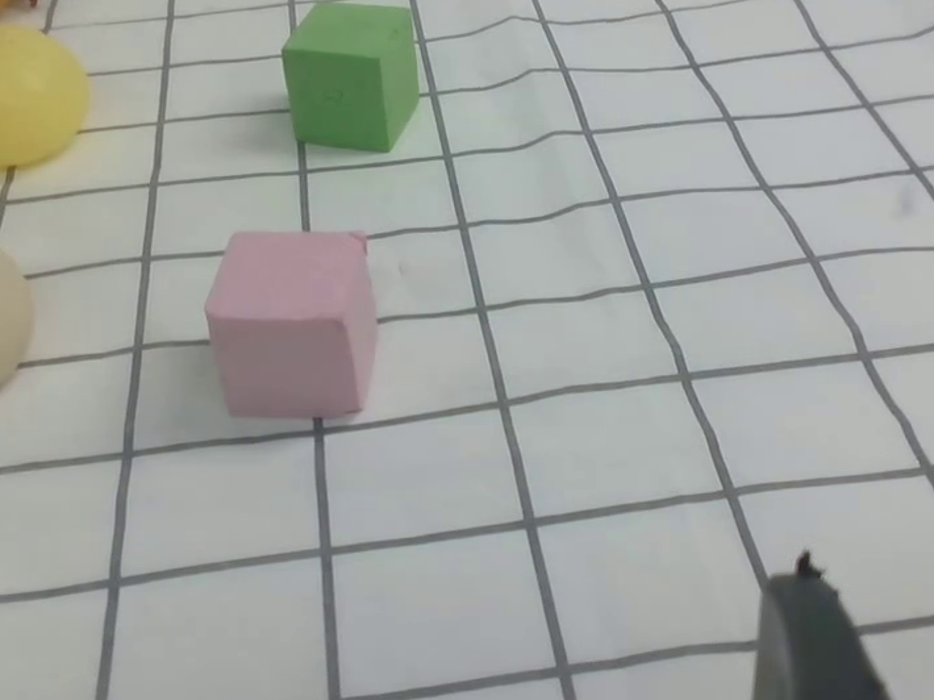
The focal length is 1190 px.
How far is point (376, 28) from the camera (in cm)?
37.9
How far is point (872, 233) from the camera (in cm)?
34.1
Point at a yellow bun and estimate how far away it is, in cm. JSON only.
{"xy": [1, 78], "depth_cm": 37.6}
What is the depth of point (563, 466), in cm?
28.5
